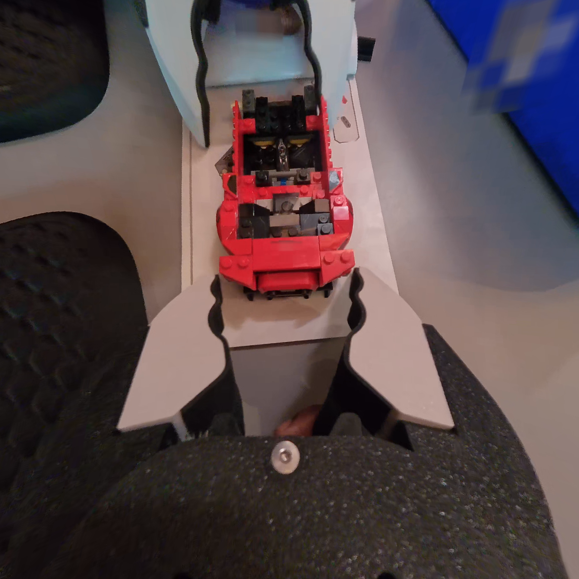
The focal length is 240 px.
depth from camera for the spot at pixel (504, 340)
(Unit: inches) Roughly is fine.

5 inches

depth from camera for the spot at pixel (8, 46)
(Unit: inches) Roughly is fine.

7 inches

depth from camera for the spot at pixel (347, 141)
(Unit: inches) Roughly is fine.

7 inches

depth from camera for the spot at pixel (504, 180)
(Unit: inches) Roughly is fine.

6 inches

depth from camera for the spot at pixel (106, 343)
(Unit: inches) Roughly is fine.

5 inches

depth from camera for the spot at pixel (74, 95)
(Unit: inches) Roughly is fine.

7 inches

